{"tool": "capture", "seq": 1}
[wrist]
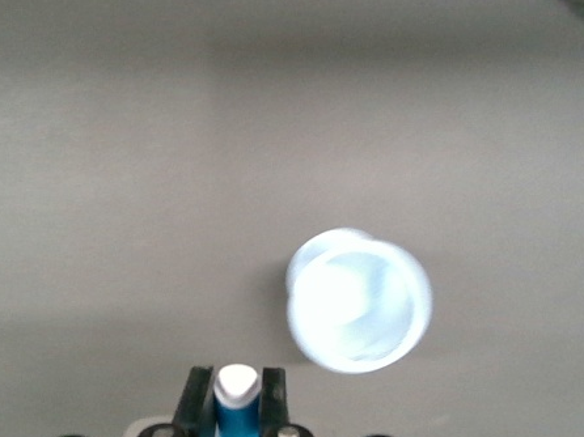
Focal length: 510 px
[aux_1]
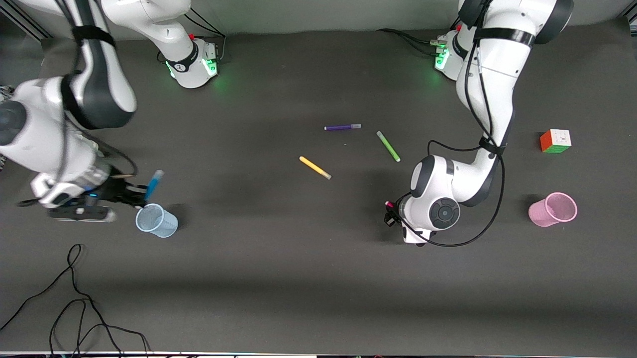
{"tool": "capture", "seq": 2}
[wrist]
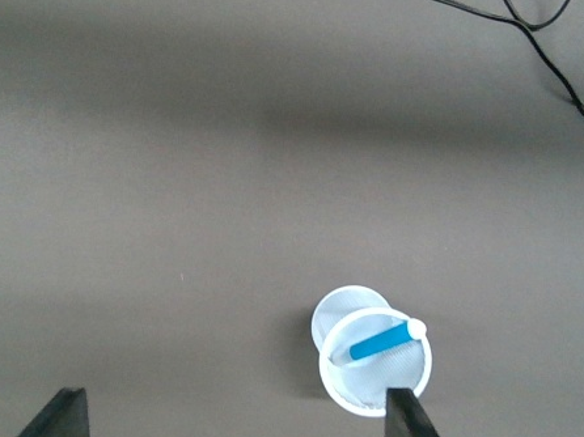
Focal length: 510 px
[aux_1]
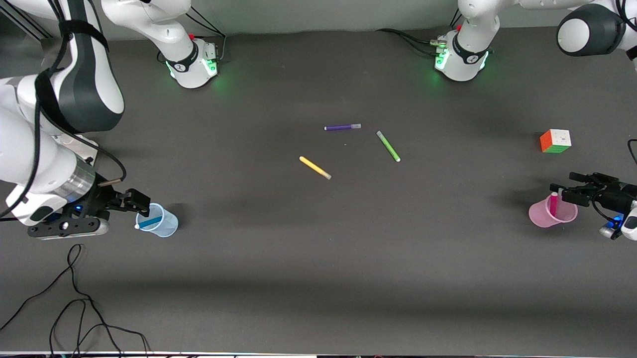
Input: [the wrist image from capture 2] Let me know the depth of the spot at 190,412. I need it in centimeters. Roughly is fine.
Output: 50
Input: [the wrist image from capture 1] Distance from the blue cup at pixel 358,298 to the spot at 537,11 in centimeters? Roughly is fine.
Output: 29
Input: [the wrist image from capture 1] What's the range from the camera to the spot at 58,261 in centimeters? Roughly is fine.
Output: 43
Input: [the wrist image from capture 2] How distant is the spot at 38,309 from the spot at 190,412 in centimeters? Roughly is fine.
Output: 18
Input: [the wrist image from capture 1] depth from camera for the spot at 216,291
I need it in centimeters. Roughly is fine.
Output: 44
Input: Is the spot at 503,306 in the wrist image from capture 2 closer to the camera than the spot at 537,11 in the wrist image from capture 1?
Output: No
